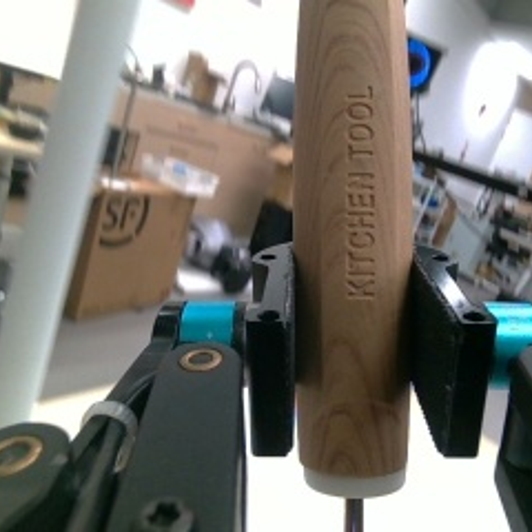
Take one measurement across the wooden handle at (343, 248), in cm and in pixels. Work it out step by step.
Actual span ≈ 2.0 cm
Edge pixels: (295, 248), (411, 248)
Apparent span = 411 - 295 = 116 px
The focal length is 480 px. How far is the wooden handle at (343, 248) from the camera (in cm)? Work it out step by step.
Distance = focal length × actual span / apparent span = 480 × 2.0 / 116 = 8.3 cm
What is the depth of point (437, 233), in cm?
542.9
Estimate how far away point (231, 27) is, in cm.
321.6
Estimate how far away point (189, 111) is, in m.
2.754
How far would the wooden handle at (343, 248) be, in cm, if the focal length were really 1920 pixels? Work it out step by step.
Distance = focal length × actual span / apparent span = 1920 × 2.0 / 116 = 33.1 cm
